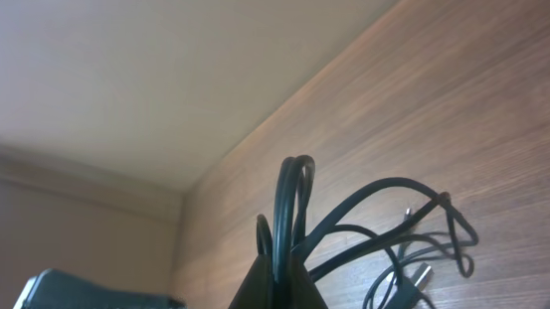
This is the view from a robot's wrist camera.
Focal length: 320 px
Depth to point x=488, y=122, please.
371 mm
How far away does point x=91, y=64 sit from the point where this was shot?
702 mm
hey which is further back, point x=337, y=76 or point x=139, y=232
Point x=139, y=232
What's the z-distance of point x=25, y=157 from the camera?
970 mm
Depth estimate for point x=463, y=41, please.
434 mm
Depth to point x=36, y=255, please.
884 mm
